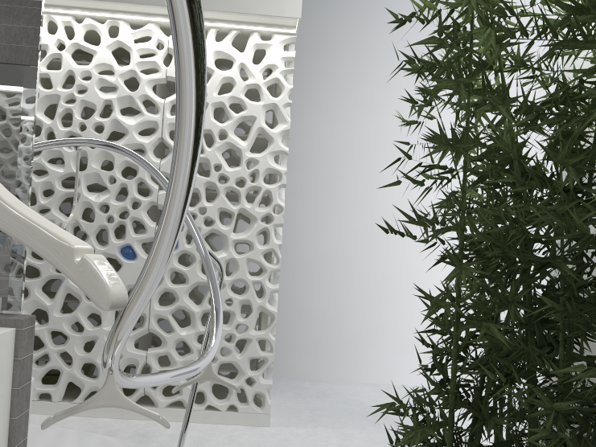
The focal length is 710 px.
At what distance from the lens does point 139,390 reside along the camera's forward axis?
18.1 ft

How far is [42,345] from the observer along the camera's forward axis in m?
6.38

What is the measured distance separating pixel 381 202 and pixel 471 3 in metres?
5.57

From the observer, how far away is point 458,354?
294 centimetres

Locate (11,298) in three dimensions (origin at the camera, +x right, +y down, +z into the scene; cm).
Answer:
(-133, 35, 329)

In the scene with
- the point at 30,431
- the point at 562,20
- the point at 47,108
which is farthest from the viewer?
the point at 47,108

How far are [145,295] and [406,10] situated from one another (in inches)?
270

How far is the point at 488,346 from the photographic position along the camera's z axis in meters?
2.78

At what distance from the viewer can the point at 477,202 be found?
3527mm

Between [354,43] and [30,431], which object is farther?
[354,43]

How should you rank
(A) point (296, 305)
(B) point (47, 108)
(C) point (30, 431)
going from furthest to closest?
(A) point (296, 305) → (B) point (47, 108) → (C) point (30, 431)

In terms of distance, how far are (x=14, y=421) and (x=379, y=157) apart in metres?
5.59

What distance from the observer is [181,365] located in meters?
5.56

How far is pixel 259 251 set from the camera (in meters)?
5.62

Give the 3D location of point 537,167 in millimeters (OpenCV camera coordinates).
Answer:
(1012, -235, 3042)

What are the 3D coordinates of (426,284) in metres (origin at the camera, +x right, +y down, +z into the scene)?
(1.44, 0.68, 8.01)

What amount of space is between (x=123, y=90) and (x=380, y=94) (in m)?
3.38

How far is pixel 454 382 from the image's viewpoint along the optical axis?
2950mm

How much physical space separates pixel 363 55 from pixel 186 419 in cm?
504

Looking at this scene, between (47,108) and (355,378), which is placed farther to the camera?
(355,378)

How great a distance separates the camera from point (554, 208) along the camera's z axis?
2.64m

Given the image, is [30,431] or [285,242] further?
[285,242]

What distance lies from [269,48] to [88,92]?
146 centimetres
